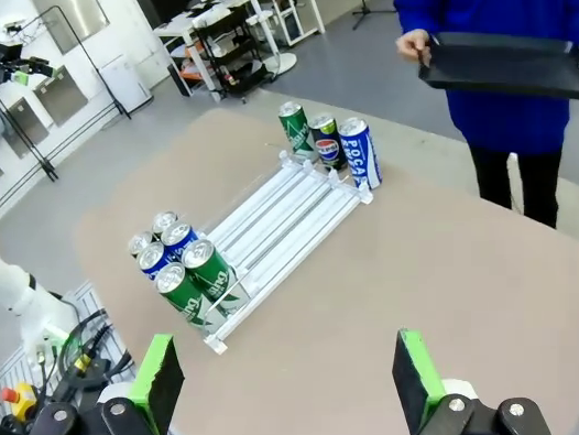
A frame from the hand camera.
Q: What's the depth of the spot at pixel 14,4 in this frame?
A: approx. 2.96m
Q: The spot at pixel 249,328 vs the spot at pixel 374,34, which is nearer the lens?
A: the spot at pixel 249,328
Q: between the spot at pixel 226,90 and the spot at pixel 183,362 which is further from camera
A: the spot at pixel 226,90
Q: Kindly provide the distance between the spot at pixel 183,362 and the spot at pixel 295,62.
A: approx. 3.18m
